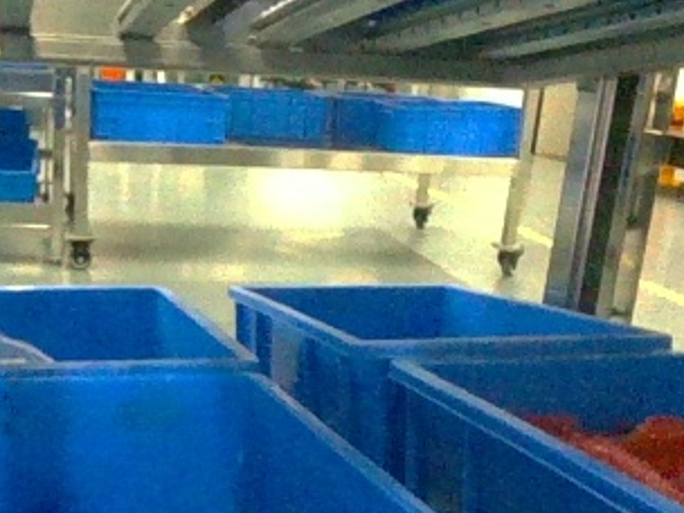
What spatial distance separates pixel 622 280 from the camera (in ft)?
3.933

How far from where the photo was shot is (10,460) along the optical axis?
27.07 inches

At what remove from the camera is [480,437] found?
0.684m

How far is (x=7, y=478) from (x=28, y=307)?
1.407ft

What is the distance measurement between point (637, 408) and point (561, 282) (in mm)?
314

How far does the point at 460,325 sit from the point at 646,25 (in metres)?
0.487

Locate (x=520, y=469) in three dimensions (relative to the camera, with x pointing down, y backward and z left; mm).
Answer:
(147, -634, -120)

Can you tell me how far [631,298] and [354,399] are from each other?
490 mm

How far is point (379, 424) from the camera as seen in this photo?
838mm

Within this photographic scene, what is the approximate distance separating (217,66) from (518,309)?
19.16 inches

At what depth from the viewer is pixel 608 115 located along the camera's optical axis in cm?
115.2

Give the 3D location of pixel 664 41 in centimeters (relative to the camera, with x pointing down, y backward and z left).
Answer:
(-22.2, -98.9, -32.9)

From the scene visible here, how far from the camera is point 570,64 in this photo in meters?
1.141

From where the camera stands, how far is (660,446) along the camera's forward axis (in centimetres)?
81.8

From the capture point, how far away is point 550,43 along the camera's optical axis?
1.087 meters

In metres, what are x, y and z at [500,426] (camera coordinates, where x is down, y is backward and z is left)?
(0.120, -0.645, -0.108)

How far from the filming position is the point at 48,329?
1089 mm
